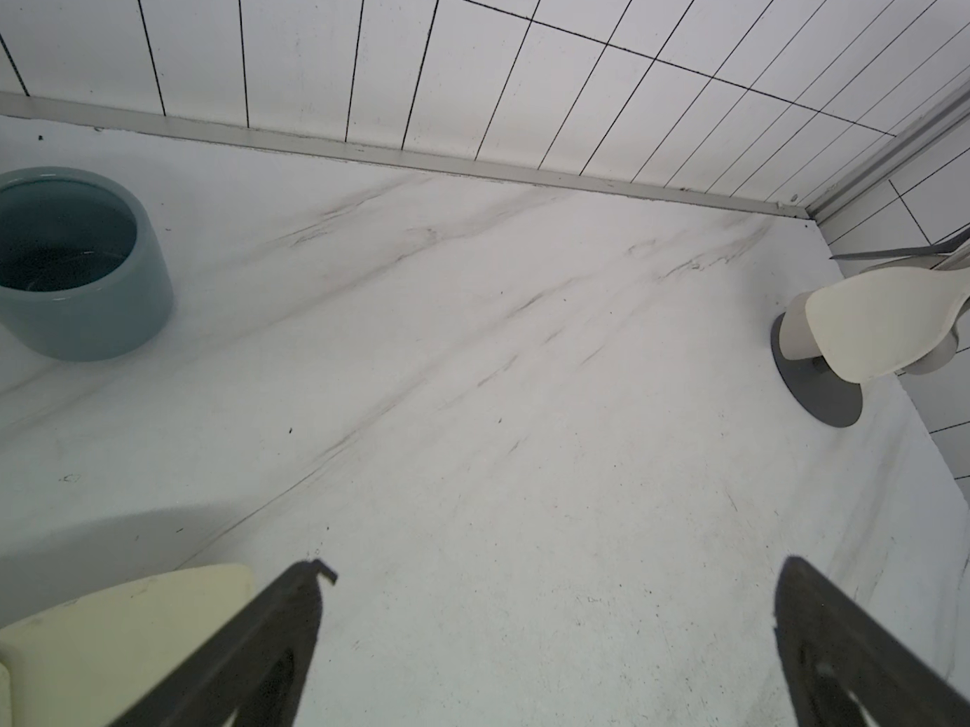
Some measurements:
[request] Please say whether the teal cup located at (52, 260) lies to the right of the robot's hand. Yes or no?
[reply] no
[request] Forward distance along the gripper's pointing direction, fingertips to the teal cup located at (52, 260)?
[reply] It's 19.6 cm.
